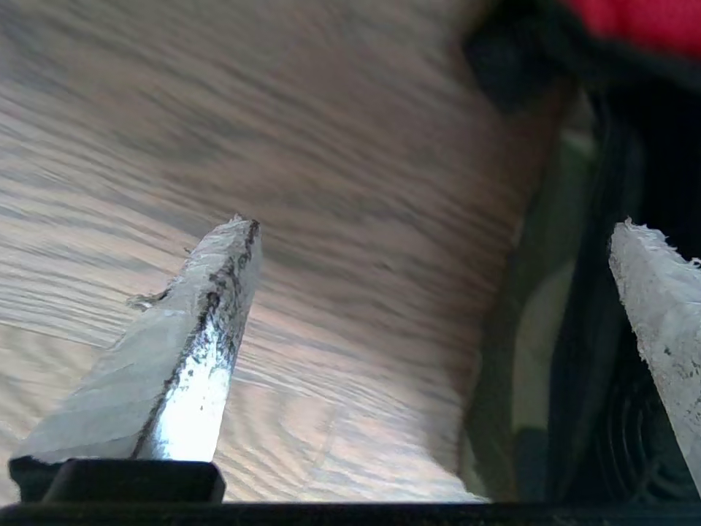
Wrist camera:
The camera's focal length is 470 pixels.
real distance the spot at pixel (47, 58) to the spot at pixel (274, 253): 4 inches
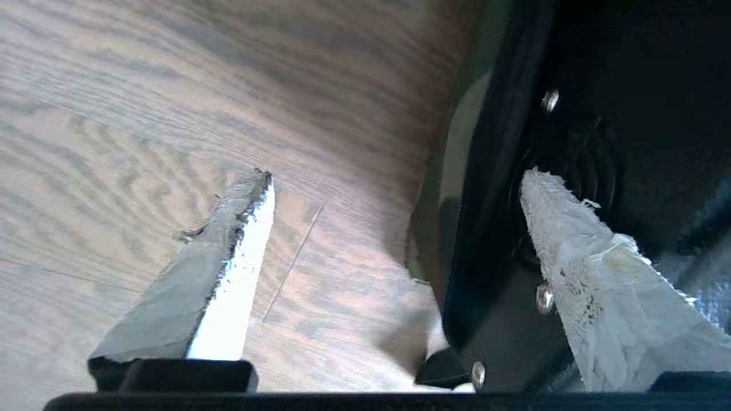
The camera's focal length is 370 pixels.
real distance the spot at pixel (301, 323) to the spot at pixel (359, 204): 5 inches
